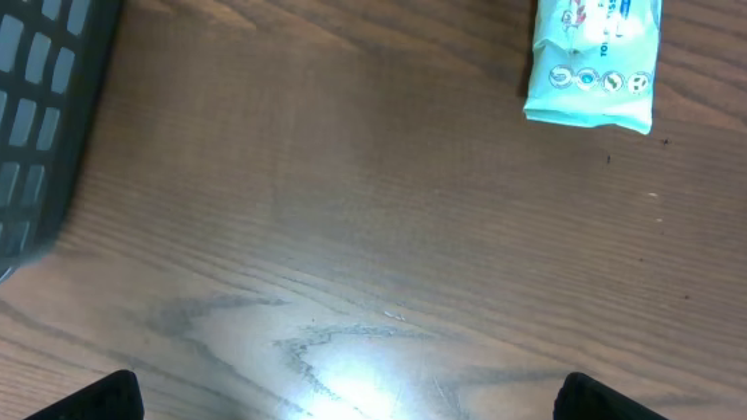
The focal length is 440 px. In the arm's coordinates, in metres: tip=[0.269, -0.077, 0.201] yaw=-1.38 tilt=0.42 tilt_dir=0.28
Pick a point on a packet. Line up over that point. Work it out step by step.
Packet: at (597, 38)
Where the gripper would land: (354, 279)
Offset right in the picture: about 0.144 m
Offset up in the picture: about 0.150 m
Picture right, in the arm's axes = (cos(yaw), sin(yaw)) = (cos(-1.38), sin(-1.38)) = (0.190, -0.982)
Picture up, in the arm's axes = (-sin(yaw), cos(yaw)) = (0.982, 0.190)
Move = offset right * picture right + offset up * picture up = 0.144 * (0.190, -0.982) + 0.150 * (0.982, 0.190) = (0.175, -0.113) m
Goal = tip + move = (0.269, -0.077) + (0.175, -0.113) = (0.444, -0.190) m
Length of the move = sqrt(0.175^2 + (-0.113)^2) = 0.208 m
Lined up before the move (within 0.02 m)? 0.208 >= 0.02, so no
